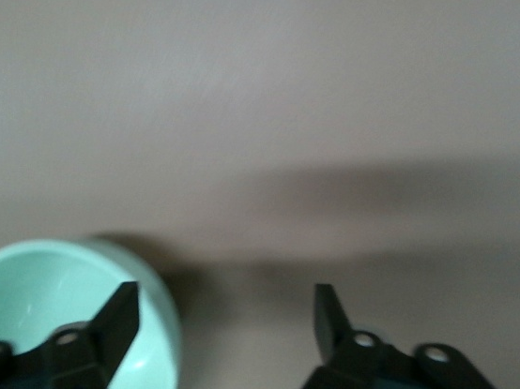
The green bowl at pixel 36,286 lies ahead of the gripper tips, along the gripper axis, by 3.4 inches.
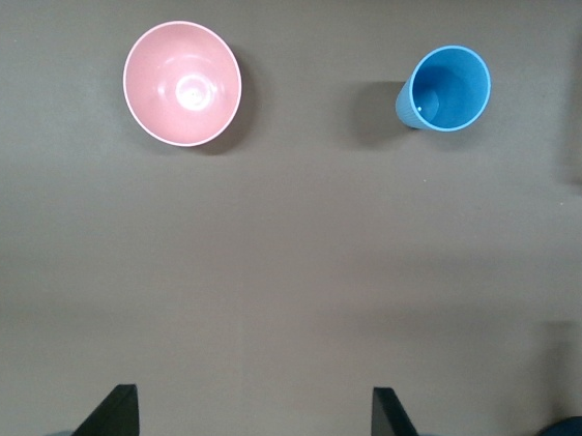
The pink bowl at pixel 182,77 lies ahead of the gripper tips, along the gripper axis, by 14.2 inches.
